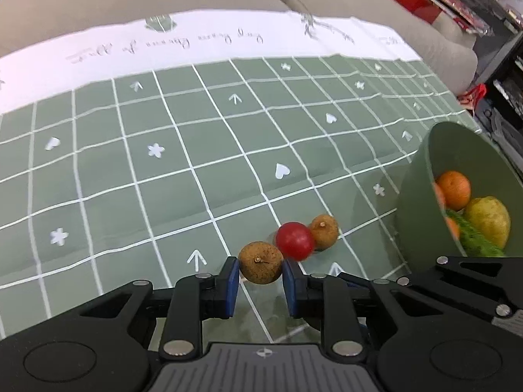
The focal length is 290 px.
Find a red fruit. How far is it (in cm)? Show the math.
Position in the image: (296, 241)
Endpoints: (280, 226), (309, 255)
Apparent size = sqrt((309 - 280)**2 + (255 - 226)**2) = 41 px
Real size ~ 2.9 cm
Depth = focal length * real size / apparent size = 290 * 2.9 / 41 = 20.5 cm
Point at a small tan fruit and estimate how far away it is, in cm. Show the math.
Position in the image: (261, 259)
Endpoints: (256, 283), (263, 242)
Apparent size = sqrt((263 - 256)**2 + (283 - 242)**2) = 42 px
Real size ~ 2.3 cm
Depth = focal length * real size / apparent size = 290 * 2.3 / 42 = 15.9 cm
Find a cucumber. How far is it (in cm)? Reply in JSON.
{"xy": [473, 241], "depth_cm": 19.2}
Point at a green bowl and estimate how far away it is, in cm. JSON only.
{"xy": [450, 146], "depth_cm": 25.8}
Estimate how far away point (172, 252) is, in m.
0.192
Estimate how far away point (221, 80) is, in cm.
30.1
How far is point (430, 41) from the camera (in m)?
0.733
